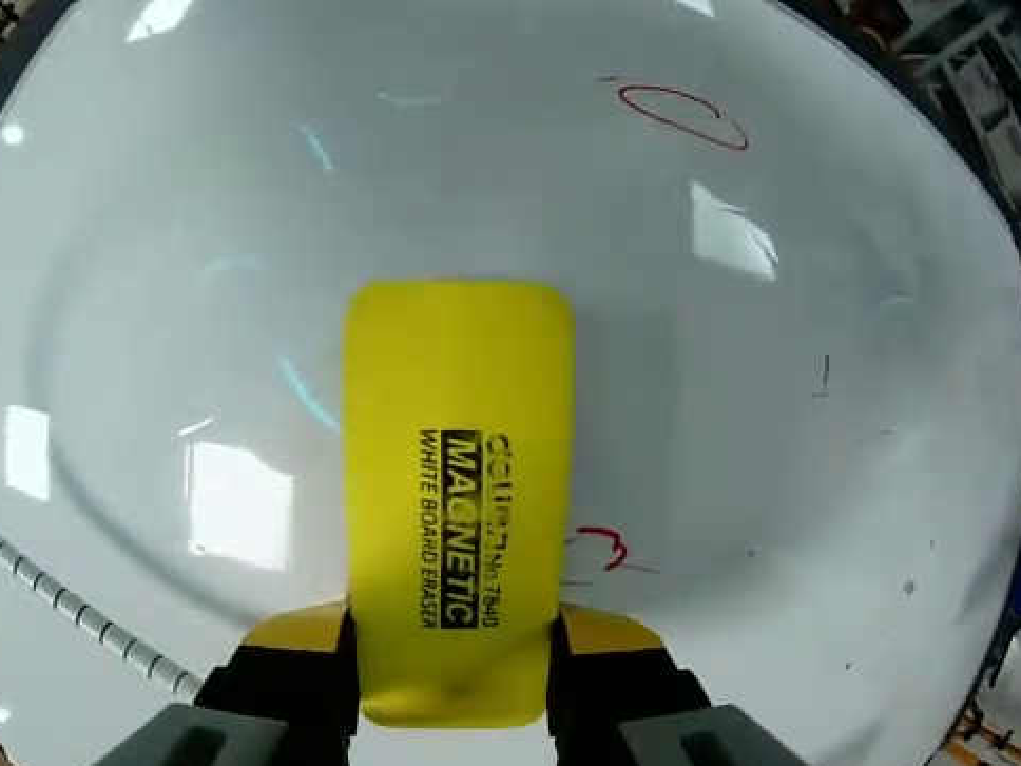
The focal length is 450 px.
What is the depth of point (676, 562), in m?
0.120
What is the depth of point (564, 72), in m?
0.120
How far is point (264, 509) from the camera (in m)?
0.119
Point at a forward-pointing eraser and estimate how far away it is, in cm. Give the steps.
Position in the image: (460, 471)
Edges: (347, 504), (570, 504)
Apparent size = 570 − 347 = 223 px
Real size ≈ 4.5 cm
Distance from the camera = focal length × real size ÷ apparent size = 450 × 4.5 ÷ 223 = 9.1 cm
